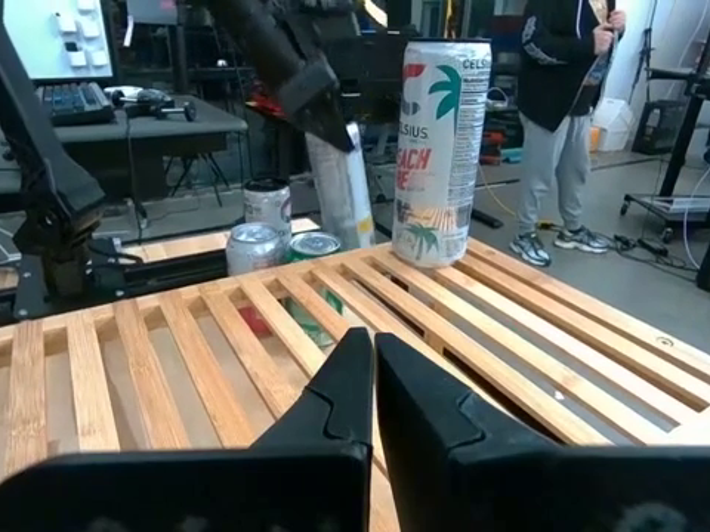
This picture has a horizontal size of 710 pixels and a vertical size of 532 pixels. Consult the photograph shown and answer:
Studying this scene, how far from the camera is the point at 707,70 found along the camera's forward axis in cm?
295.6

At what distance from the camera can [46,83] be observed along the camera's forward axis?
2552 mm

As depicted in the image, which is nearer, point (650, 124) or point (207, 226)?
point (207, 226)

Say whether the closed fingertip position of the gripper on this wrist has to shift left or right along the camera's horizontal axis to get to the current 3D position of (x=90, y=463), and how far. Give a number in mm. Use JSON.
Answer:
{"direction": "left", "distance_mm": 26}

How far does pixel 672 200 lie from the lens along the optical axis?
3.20 m

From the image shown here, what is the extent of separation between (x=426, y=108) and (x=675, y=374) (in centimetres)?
20.9

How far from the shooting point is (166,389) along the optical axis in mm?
236

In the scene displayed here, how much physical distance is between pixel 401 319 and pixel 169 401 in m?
0.15

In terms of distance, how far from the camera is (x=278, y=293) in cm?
33.0

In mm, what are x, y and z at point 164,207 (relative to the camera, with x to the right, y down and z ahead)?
(-1358, -416, 3357)

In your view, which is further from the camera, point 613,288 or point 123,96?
point 613,288

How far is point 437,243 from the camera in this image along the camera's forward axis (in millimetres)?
351

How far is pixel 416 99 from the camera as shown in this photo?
12.44 inches

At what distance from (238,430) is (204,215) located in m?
3.21

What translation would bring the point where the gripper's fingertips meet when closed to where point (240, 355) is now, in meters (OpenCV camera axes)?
(-0.070, 0.031, 0.154)

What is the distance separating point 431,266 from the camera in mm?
359

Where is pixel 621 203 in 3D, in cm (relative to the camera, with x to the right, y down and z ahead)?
(200.2, -47.2, 366.0)

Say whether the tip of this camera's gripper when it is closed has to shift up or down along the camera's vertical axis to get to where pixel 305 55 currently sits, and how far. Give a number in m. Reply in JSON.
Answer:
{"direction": "up", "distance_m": 0.222}

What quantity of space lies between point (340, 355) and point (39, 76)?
3172 millimetres

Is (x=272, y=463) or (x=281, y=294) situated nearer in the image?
(x=272, y=463)

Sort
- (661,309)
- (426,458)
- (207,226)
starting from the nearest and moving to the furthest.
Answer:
(426,458)
(661,309)
(207,226)

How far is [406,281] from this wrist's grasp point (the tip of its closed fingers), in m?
0.24

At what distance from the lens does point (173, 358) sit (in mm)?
283

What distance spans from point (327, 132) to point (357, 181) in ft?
0.21

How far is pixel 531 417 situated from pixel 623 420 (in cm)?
4.1

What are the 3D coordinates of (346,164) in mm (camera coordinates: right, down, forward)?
(-9, -106, 503)

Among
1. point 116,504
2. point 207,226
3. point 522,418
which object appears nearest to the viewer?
point 116,504
